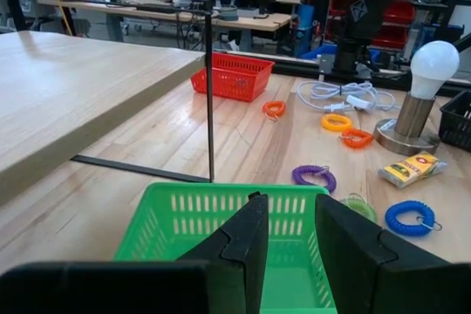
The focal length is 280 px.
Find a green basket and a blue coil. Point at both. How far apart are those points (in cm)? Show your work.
Green basket: pixel (184, 209), depth ≈ 24.9 cm
Blue coil: pixel (413, 230), depth ≈ 28.5 cm
Gap across the image ≈ 22.4 cm
Depth gap = 28.5 − 24.9 = 3.6 cm
Distance = √(gap across the image² + depth gap²) = √(22.4² + 3.6²) = 22.7 cm
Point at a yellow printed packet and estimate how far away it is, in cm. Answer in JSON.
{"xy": [420, 166], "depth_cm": 36.5}
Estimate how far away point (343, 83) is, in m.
0.679
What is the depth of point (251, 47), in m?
2.496
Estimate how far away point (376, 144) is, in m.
0.445
